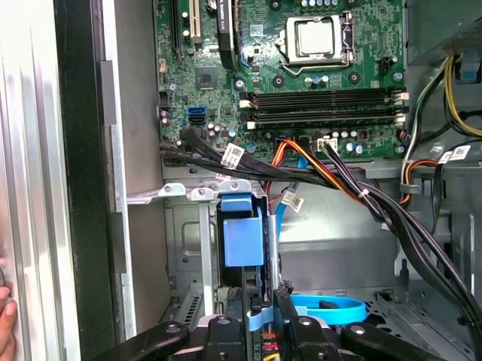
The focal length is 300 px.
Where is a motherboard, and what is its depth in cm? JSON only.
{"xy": [258, 73], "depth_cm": 29.5}
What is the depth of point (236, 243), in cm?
15.8
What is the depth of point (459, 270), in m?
0.295
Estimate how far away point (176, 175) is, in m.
0.310
